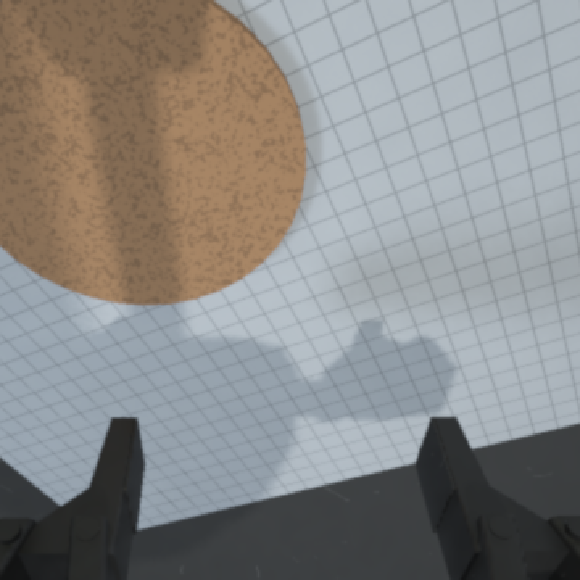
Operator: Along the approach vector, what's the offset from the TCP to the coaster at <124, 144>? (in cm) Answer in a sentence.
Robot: Ignoring sideways offset, the coaster at <124, 144> is ahead of the fingertips along the approach axis by 5.1 cm.
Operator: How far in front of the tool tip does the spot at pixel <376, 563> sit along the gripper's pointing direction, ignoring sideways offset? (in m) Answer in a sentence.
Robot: Counting only the direction the gripper points, the spot at pixel <376, 563> is ahead of the jaw tips by 0.049 m.
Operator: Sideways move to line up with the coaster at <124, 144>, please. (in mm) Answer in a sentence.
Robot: The arm's lateral step to align the jaws with the coaster at <124, 144> is 38 mm to the left.
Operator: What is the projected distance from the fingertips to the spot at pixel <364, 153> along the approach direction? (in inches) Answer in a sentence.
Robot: Measured along the approach axis, the fingertips are short of the spot at pixel <364, 153> by 2.1 in.
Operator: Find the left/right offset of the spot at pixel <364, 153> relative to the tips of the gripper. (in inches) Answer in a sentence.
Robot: The sideways correction needed to align the end effector with the spot at pixel <364, 153> is 0.9 in to the right.
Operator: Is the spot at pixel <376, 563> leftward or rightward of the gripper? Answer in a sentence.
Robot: To center on the spot at pixel <376, 563>, the arm must translate right.
